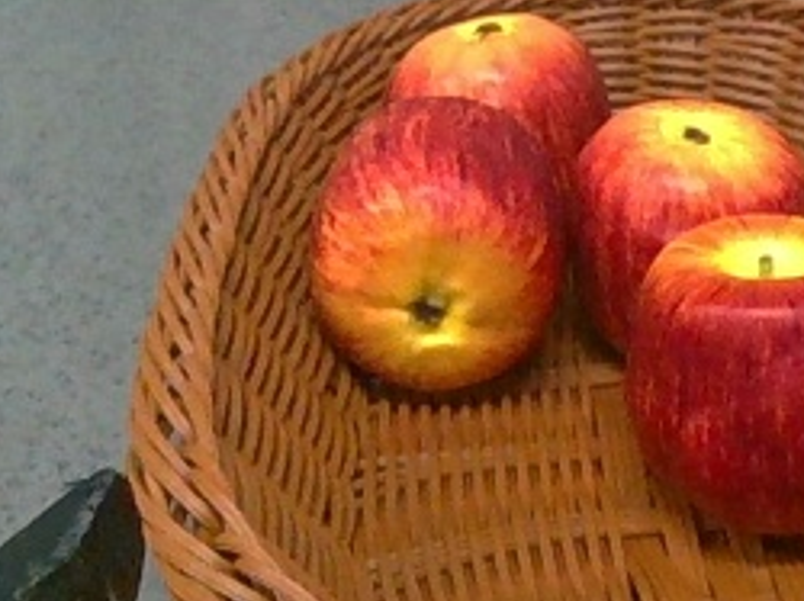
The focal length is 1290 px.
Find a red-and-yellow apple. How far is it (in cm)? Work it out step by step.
Location: (776, 387)
Endpoints: (776, 216), (776, 535)
Size in the image = 535 - 216 = 319 px
Physical size ~ 6.9 cm
Depth = focal length * physical size / size in the image = 1290 * 6.9 / 319 = 27.9 cm
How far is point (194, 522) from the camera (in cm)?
21.7
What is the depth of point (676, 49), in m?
0.45
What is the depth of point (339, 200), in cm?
31.4
